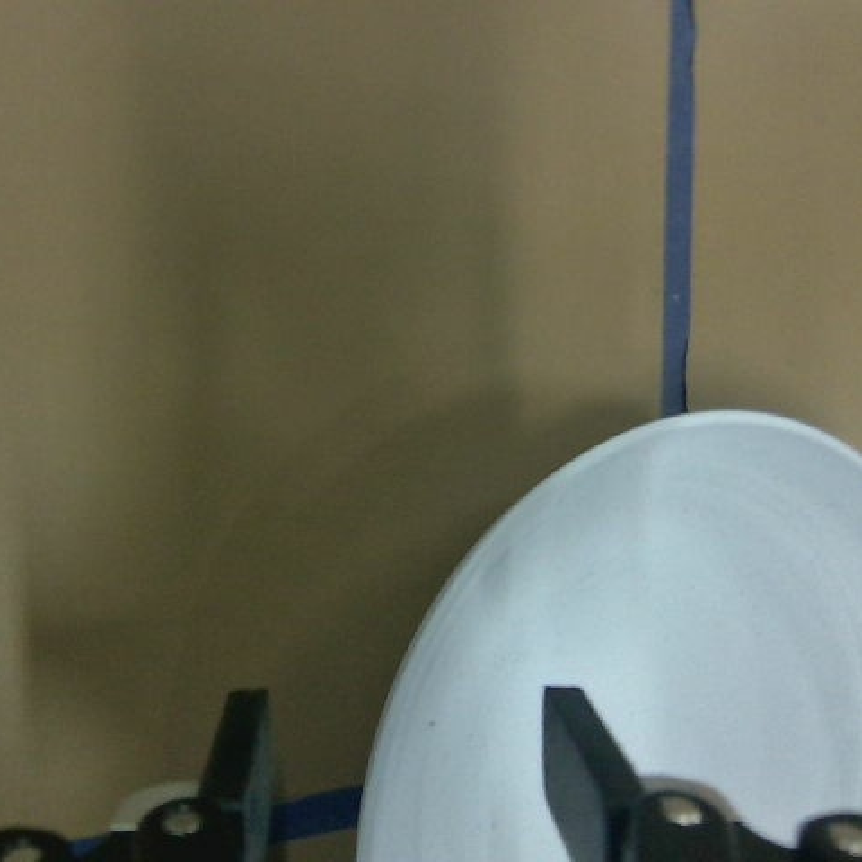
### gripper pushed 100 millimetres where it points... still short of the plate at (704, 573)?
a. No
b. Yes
a. No

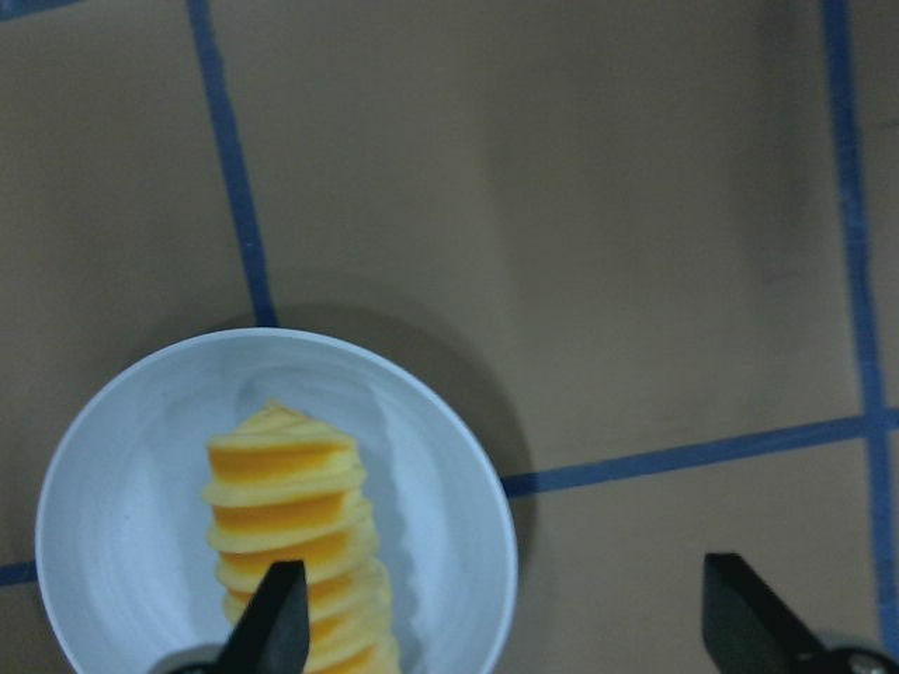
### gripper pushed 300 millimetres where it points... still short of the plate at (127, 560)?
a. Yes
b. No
b. No

